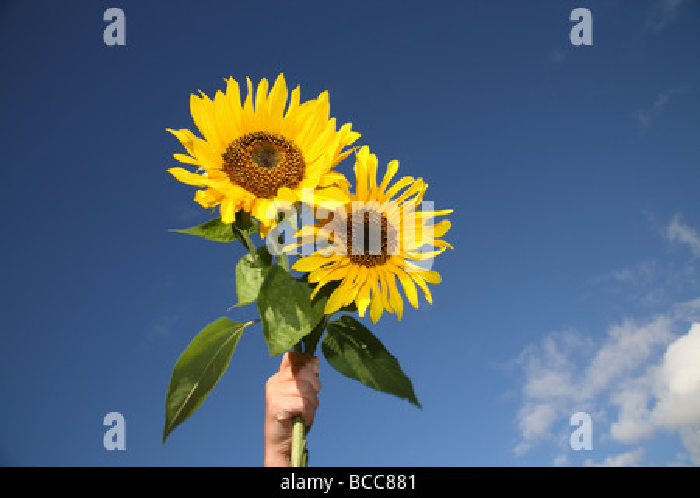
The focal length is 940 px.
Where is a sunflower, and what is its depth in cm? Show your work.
Pixel: (260, 150)
Edge pixels: (176, 157), (357, 139)
Span in the image = sqrt((357 - 176)**2 + (157 - 139)**2) = 182 px
Actual span ~ 17.8 cm
Depth = focal length * actual span / span in the image = 940 * 17.8 / 182 = 91.9 cm
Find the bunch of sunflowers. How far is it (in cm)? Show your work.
Pixel: (307, 227)
Edge pixels: (266, 81), (304, 464)
Span in the image = sqrt((304 - 266)**2 + (464 - 81)**2) = 385 px
Actual span ~ 37.4 cm
Depth = focal length * actual span / span in the image = 940 * 37.4 / 385 = 91.3 cm
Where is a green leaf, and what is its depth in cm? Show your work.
Pixel: (199, 369)
Edge pixels: (164, 441), (231, 319)
Span in the image = sqrt((231 - 164)**2 + (441 - 319)**2) = 139 px
Actual span ~ 13.2 cm
Depth = focal length * actual span / span in the image = 940 * 13.2 / 139 = 89.3 cm
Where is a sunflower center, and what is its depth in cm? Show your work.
Pixel: (263, 164)
Edge pixels: (223, 157), (305, 167)
Span in the image = sqrt((305 - 223)**2 + (167 - 157)**2) = 83 px
Actual span ~ 8.1 cm
Depth = focal length * actual span / span in the image = 940 * 8.1 / 83 = 91.7 cm
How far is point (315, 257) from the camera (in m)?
0.91
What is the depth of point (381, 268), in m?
0.93
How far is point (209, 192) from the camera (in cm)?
88.2
